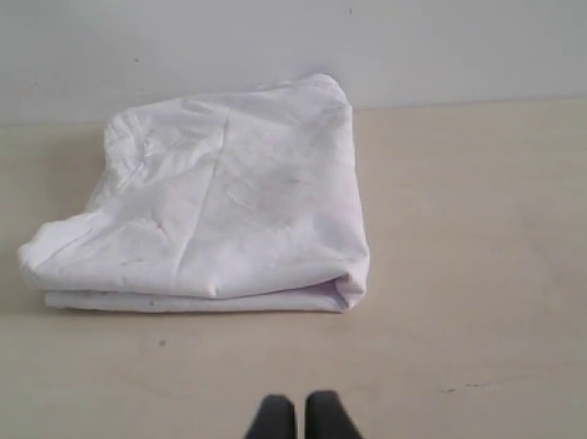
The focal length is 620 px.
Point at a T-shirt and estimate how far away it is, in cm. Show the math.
Pixel: (208, 204)
Opposite edges: (38, 229), (358, 190)
Span in the image = √((358 - 38)² + (229 - 190)²) = 322 px
Real span ≈ 23.0 cm
Distance = focal length × real span / span in the image = 620 × 23.0 / 322 = 44.3 cm
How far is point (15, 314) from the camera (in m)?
0.431
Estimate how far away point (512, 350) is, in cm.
36.0
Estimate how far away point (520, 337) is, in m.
0.368
